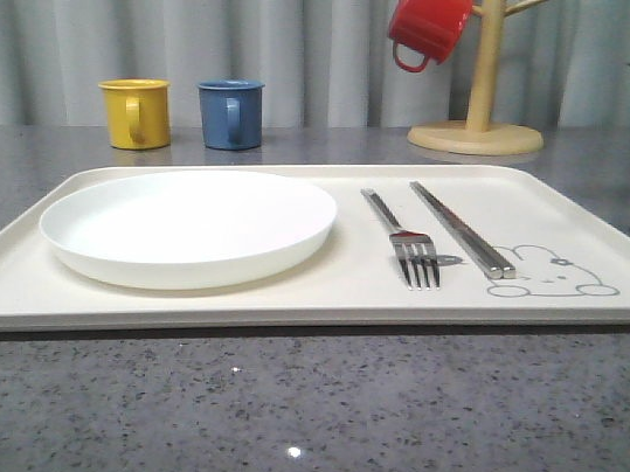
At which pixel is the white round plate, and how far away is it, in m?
(88, 229), 0.387 m
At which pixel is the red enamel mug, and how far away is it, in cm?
(421, 32), 60.8 cm
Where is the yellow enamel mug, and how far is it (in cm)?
(137, 112), 60.4 cm
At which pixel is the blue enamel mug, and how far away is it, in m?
(230, 108), 0.603 m
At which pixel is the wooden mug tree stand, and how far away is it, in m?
(473, 136), 0.662 m
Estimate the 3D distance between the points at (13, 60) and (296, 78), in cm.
37.5
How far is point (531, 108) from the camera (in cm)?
80.5
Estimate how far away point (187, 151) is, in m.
0.78
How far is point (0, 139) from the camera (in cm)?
77.8
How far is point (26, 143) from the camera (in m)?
0.80
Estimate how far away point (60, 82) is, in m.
0.81
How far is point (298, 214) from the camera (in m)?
0.41
